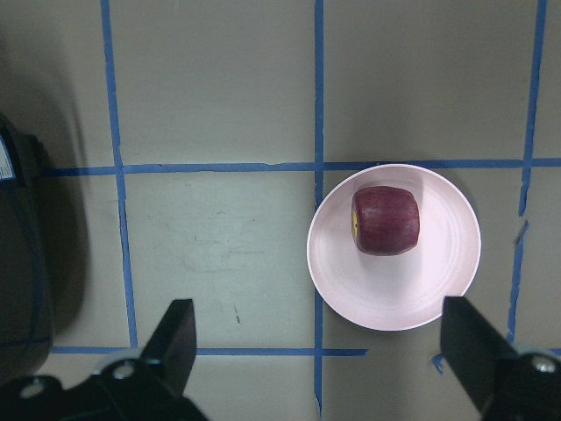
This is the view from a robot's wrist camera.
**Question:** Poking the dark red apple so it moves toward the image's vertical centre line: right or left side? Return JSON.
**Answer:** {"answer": "right"}

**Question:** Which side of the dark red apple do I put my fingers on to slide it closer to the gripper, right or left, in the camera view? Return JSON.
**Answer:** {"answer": "right"}

